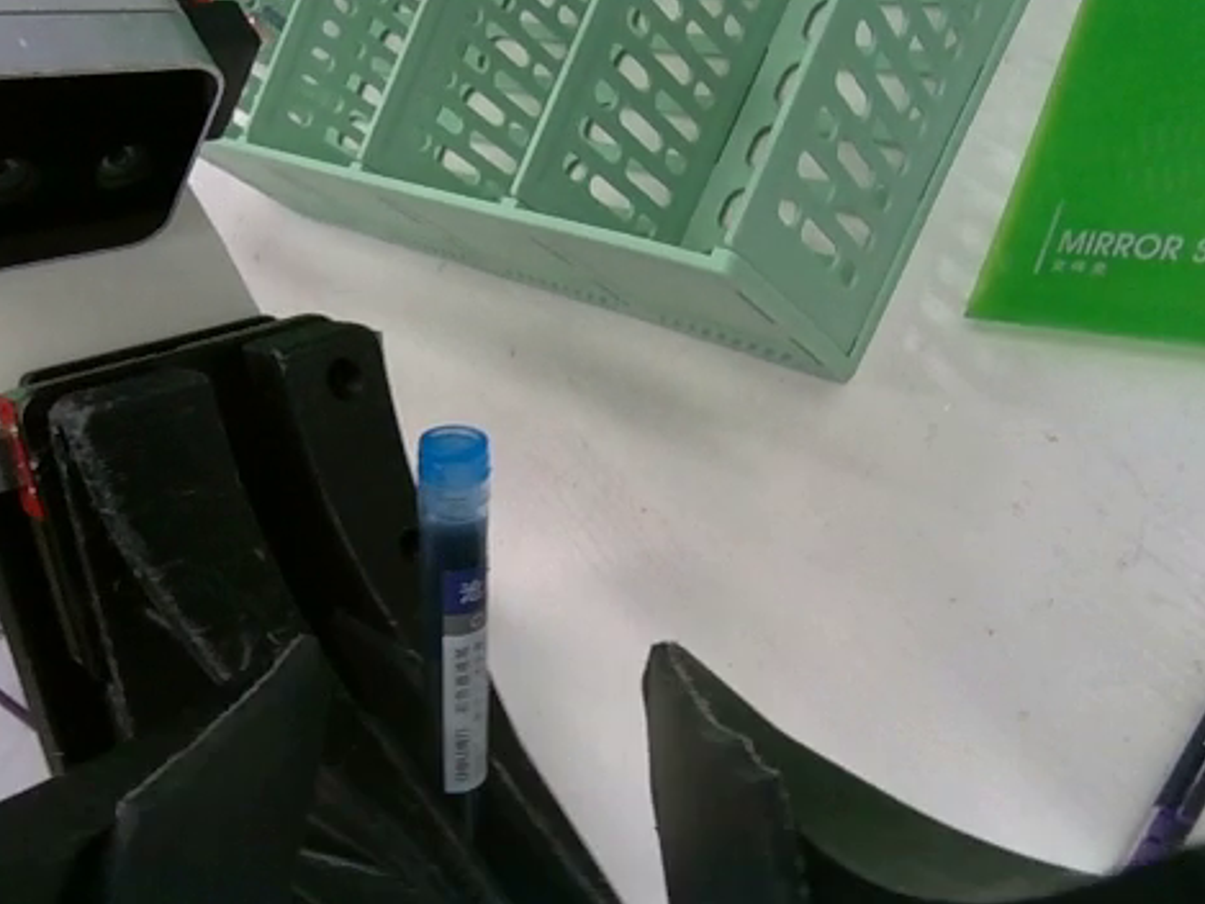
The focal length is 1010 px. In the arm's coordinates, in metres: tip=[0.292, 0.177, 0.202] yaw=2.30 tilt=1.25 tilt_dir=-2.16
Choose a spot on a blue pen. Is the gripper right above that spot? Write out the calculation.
Blue pen: pixel (456, 458)
Where the gripper would land: (484, 663)
Offset right in the image ≈ 0.013 m, ignoring height (the point only appears left of the landing spot because of the viewpoint)
Offset up in the image ≈ 0.022 m
Image right, in the arm's axes = (cos(yaw), sin(yaw)) = (cos(2.30), sin(2.30)) = (-0.666, 0.746)
Image up, in the arm's axes = (-sin(yaw), cos(yaw)) = (-0.746, -0.666)
Move = offset right × image right + offset up × image up = 0.013 × (-0.666, 0.746) + 0.022 × (-0.746, -0.666) = (-0.025, -0.005) m
New position = tip + move = (0.292, 0.177) + (-0.025, -0.005) = (0.267, 0.172) m
Length of the move = √((-0.025)² + (-0.005)²) = 0.025 m
Lined up (within 0.02 m)? 0.025 ≥ 0.02, so no
